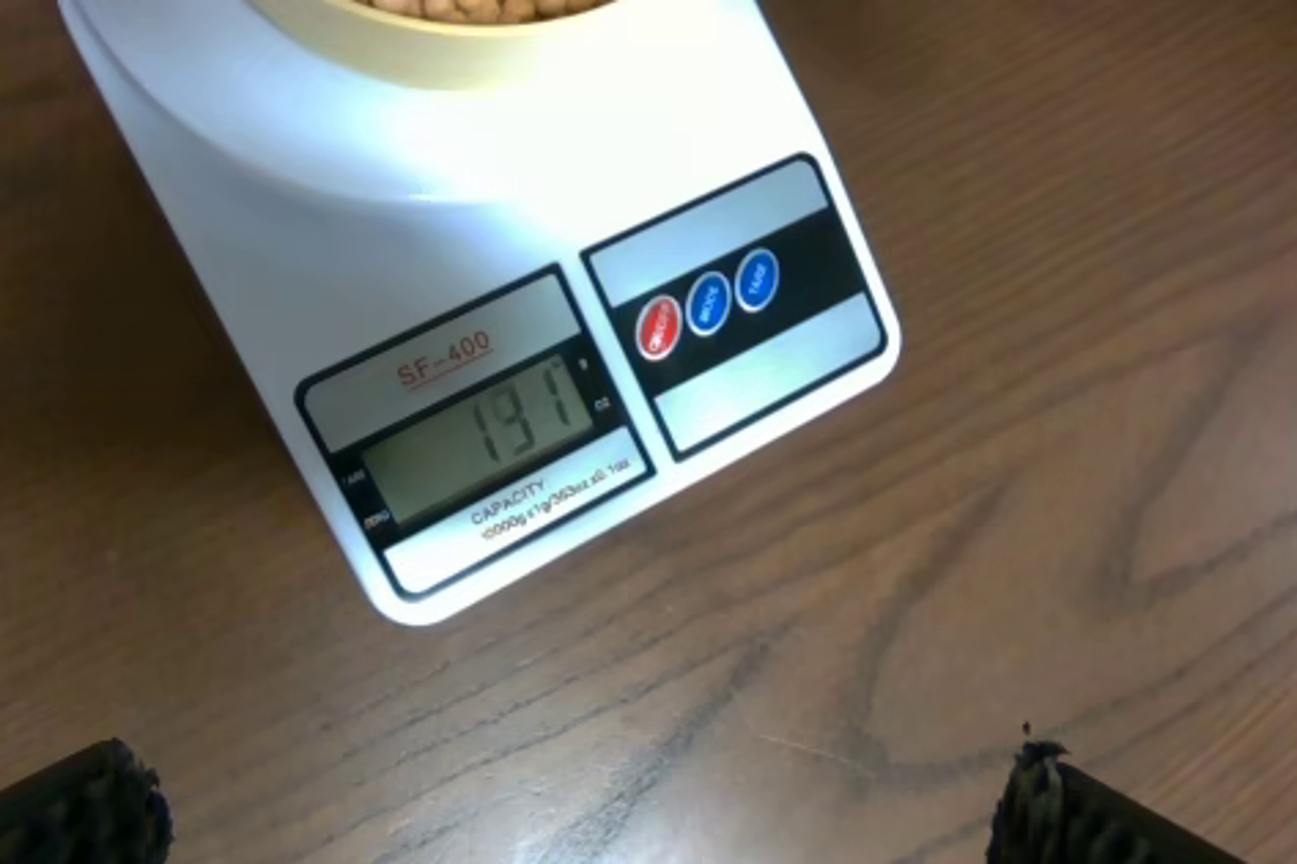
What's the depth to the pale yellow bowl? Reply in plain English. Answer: Relative to the camera, the pale yellow bowl sits at a depth of 0.153 m.
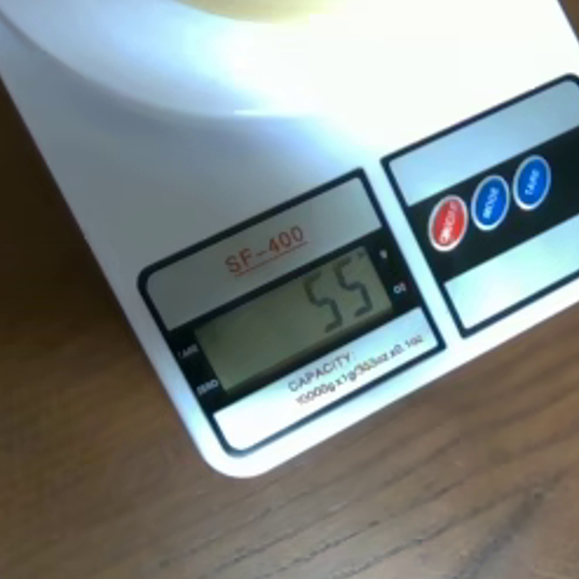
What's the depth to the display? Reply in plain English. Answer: Relative to the camera, the display sits at a depth of 0.206 m.
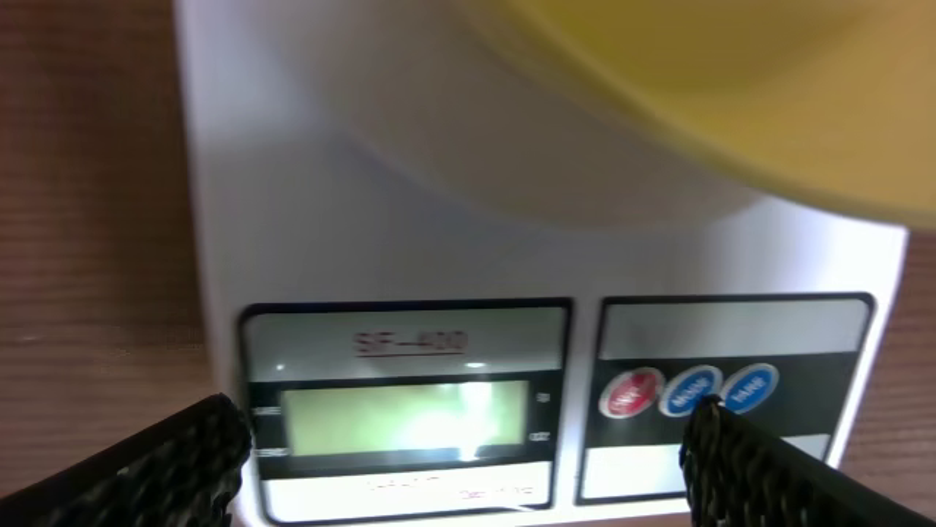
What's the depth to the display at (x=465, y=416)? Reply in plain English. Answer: Relative to the camera, the display at (x=465, y=416) sits at a depth of 0.105 m.
